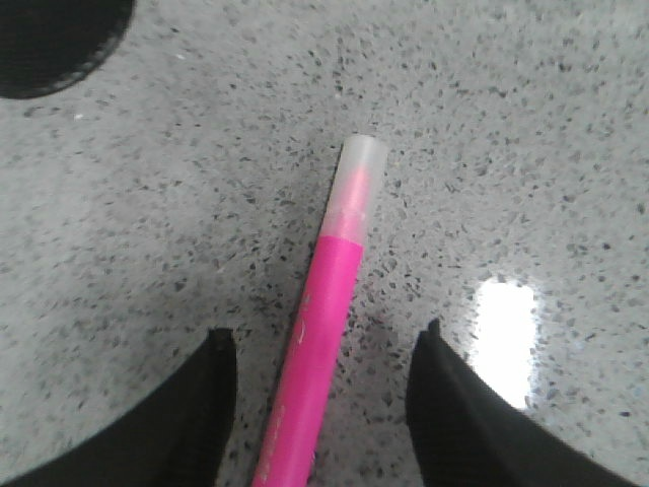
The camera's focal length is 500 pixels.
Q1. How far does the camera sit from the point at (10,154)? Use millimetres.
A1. 188 millimetres

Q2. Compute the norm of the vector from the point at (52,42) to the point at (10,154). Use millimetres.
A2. 45 millimetres

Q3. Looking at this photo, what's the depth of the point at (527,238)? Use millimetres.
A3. 161 millimetres

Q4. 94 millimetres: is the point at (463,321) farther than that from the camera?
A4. yes

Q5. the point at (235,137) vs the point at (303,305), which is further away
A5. the point at (235,137)

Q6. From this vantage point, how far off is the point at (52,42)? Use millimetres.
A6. 179 millimetres

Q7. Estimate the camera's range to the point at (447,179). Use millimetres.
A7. 168 millimetres

